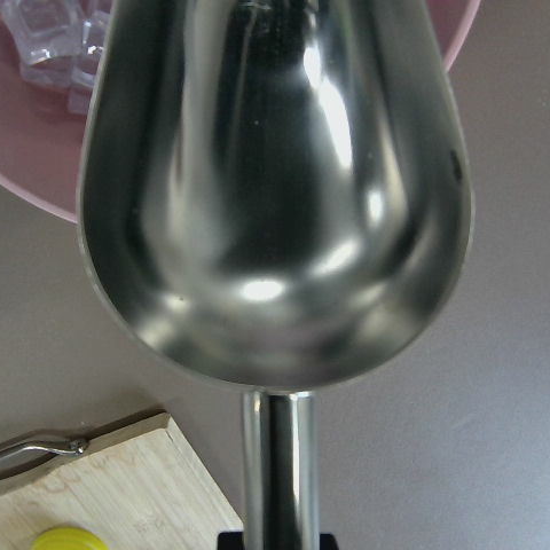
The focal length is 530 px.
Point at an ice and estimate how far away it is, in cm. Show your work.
Position in the image: (44, 28)
Edge pixels: (10, 32), (81, 32)
Span in the image = 81 - 10 = 71 px
True span: about 2.8 cm
Distance from the camera = focal length * true span / span in the image = 530 * 2.8 / 71 = 20.9 cm
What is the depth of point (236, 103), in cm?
12.2
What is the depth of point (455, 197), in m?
0.126
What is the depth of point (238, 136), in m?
0.122
